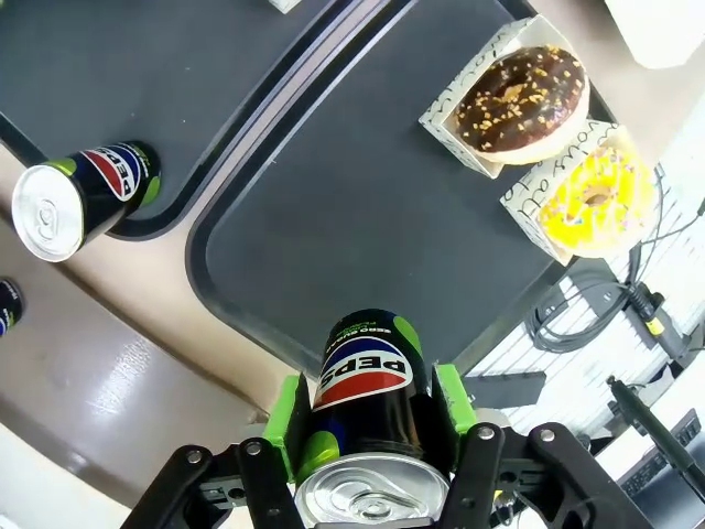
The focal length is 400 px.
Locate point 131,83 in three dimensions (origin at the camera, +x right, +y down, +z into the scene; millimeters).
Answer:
(-160, -135, 237)

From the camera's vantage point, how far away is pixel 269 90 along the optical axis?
0.25 metres

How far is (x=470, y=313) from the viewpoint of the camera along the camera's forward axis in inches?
13.48

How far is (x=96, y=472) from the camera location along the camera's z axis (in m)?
0.39

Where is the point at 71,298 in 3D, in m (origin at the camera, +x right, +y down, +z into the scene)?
(-0.253, 0.026, 0.297)

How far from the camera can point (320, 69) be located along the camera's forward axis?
25.2cm

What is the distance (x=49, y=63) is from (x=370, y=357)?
1.051 ft

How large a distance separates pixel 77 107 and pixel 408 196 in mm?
267

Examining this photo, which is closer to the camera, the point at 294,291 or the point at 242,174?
the point at 242,174

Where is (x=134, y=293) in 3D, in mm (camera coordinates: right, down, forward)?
(-184, 20, 304)

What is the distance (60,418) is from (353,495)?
432mm

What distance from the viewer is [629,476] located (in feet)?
2.18

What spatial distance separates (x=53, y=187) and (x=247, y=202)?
148 mm

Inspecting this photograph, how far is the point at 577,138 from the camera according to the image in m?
0.27

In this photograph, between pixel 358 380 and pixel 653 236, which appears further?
pixel 653 236

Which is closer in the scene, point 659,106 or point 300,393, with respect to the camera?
point 300,393

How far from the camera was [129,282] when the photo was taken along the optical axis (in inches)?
11.80

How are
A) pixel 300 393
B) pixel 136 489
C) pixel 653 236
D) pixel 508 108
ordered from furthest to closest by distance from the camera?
pixel 653 236
pixel 136 489
pixel 508 108
pixel 300 393

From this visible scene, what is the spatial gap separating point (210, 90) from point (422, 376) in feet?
0.76

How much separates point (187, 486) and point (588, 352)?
2.198 feet

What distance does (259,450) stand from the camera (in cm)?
9.7

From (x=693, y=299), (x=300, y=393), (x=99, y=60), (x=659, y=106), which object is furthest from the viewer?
(x=693, y=299)

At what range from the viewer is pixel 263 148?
270 mm
